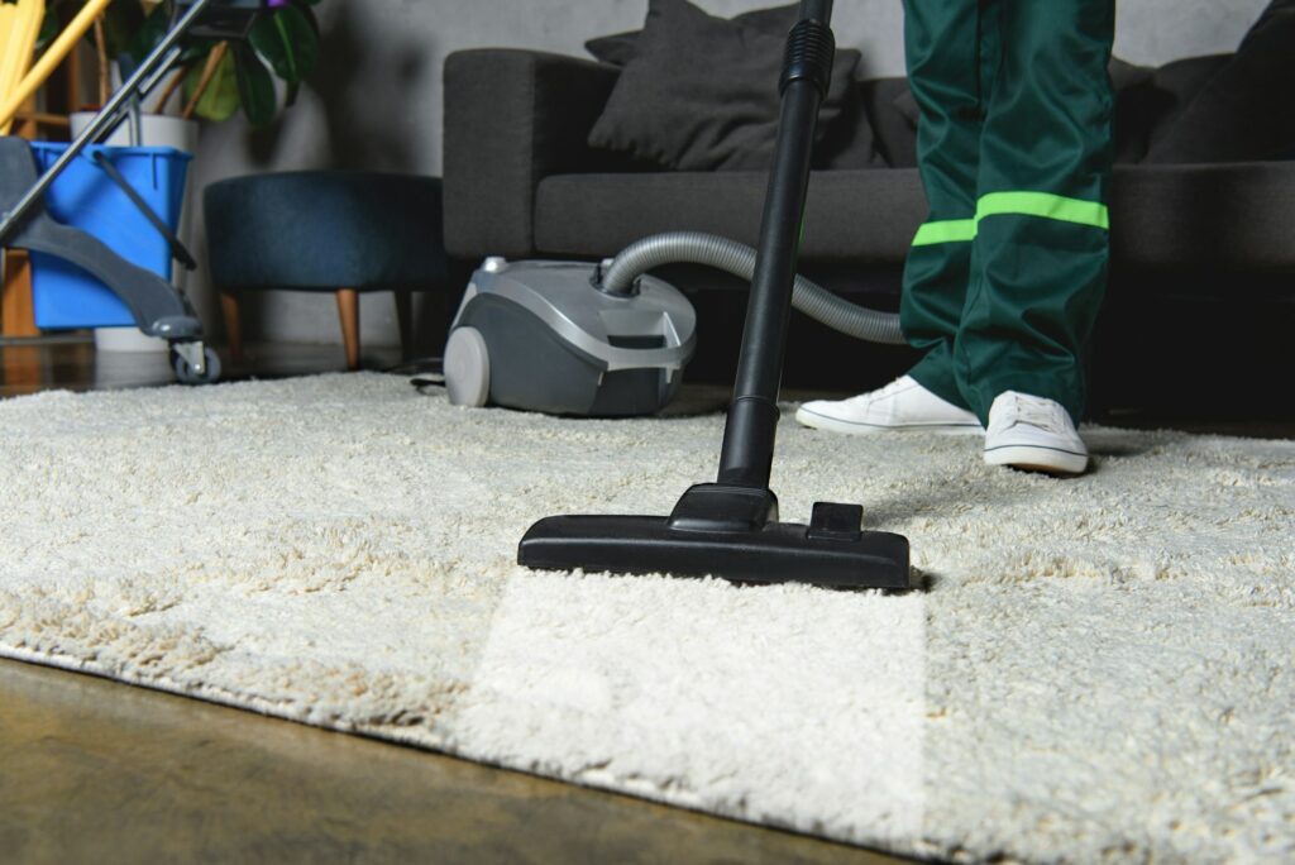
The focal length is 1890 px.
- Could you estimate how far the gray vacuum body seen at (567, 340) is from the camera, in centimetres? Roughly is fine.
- 245 centimetres
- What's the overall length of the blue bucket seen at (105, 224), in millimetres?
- 315 millimetres
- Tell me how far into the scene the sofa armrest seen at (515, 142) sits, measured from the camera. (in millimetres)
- 3136 millimetres
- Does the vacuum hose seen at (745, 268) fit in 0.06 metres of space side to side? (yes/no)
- yes
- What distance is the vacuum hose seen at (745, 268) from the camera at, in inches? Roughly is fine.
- 97 inches
